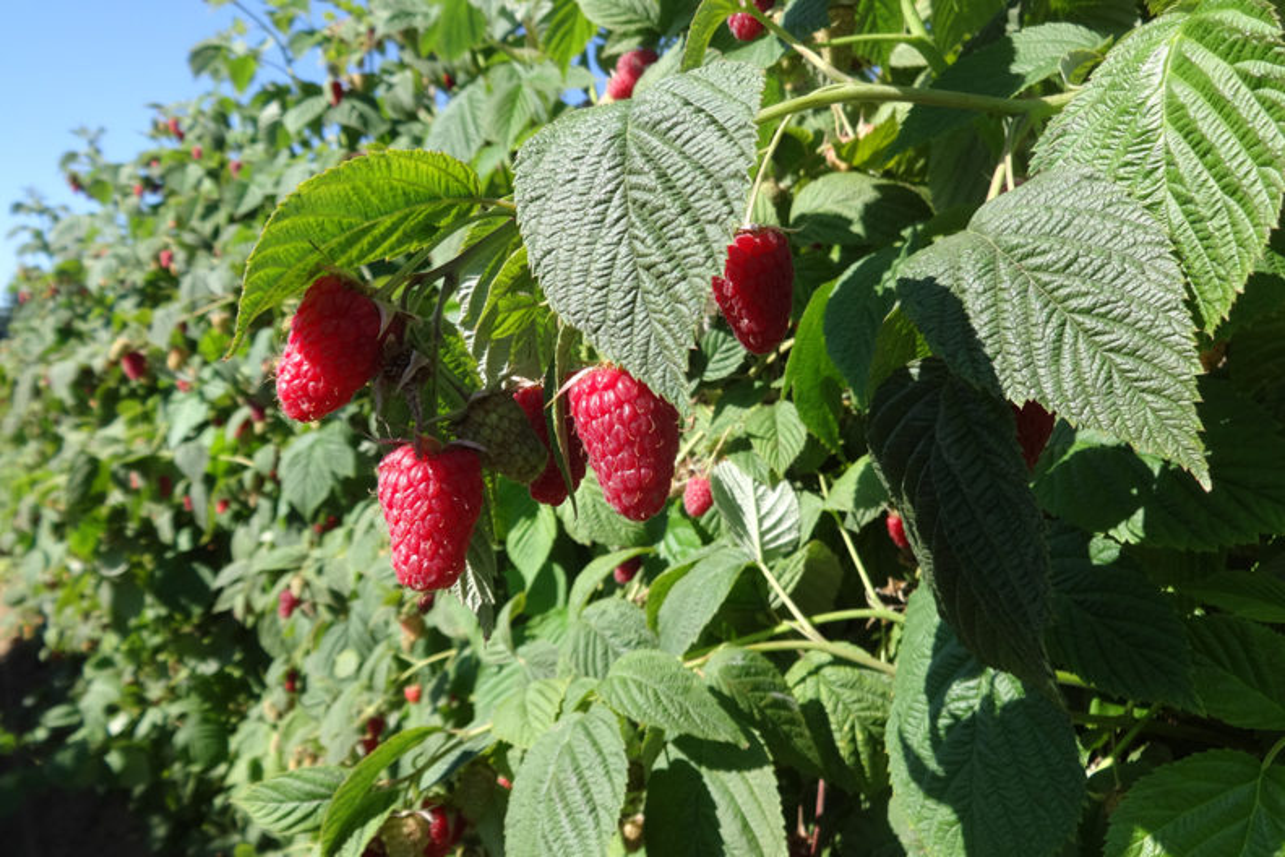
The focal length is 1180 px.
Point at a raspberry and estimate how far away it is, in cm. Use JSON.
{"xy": [627, 439], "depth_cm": 22.1}
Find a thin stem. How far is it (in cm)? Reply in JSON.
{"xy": [912, 98], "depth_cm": 22.2}
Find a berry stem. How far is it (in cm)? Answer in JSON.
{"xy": [763, 171], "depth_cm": 24.2}
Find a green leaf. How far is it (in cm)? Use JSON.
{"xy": [641, 213], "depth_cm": 17.2}
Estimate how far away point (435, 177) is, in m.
0.210
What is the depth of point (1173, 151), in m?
0.194
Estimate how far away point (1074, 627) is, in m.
0.260
